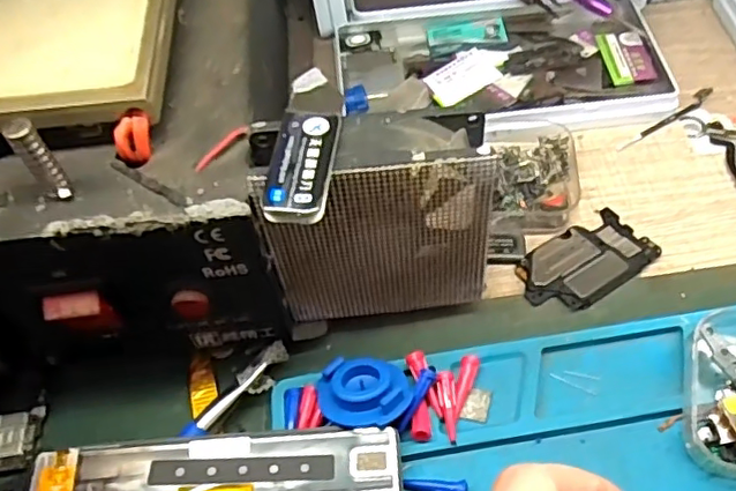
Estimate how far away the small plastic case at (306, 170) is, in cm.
20.1
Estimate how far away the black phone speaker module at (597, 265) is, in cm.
29.1
